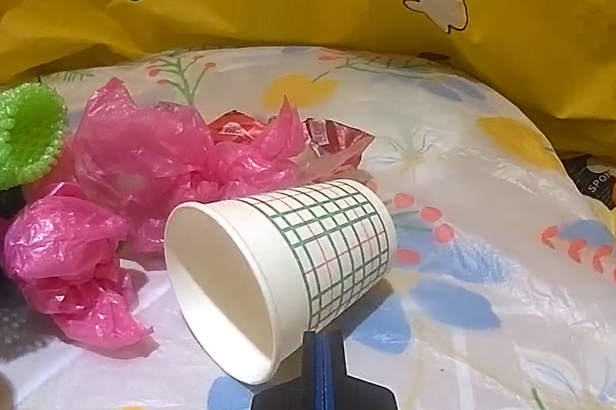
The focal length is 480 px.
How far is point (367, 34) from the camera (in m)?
0.42
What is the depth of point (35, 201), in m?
0.17
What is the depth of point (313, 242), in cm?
16.1
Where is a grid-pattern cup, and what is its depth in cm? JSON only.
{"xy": [285, 268], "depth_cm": 15.0}
